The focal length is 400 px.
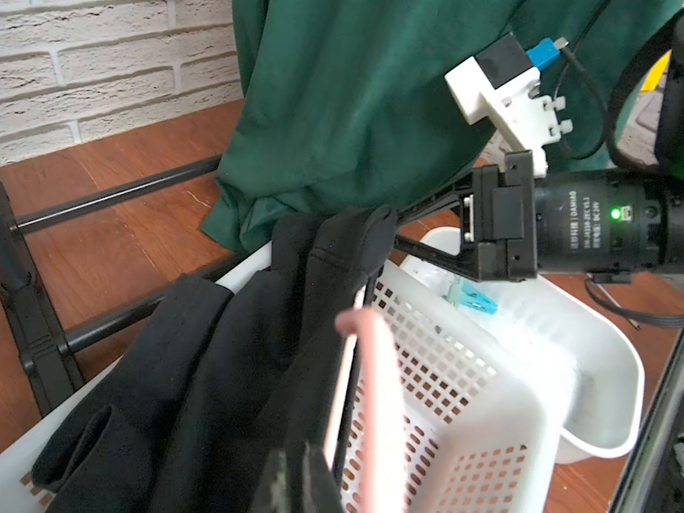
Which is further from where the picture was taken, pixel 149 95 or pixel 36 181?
pixel 149 95

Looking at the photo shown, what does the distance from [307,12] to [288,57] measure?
4.1 cm

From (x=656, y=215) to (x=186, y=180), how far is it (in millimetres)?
478

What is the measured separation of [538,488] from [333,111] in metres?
0.293

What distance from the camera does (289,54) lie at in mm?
360

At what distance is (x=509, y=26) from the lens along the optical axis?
11.47 inches

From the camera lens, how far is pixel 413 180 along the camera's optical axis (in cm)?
34.9

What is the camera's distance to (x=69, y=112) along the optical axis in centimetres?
51.8

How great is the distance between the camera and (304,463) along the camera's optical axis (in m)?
0.091

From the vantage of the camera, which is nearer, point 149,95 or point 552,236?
point 552,236

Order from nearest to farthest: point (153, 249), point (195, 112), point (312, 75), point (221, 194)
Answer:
point (312, 75) < point (153, 249) < point (221, 194) < point (195, 112)

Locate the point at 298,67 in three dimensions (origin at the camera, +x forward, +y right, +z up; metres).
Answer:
(0.363, -0.042, 0.165)

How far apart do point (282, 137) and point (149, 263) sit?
0.207m

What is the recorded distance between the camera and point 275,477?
8.3 centimetres

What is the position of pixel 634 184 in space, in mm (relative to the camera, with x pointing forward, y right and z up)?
(234, 156, 37)

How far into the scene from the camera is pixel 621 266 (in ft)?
0.784

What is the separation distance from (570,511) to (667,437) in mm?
161

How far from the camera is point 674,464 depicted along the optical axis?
461 mm

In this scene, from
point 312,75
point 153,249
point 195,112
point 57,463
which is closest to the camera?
point 57,463

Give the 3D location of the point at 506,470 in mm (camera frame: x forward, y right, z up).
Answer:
(299, 111, -137)

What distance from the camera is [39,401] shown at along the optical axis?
30.6 cm

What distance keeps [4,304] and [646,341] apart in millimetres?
737

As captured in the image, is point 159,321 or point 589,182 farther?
point 159,321
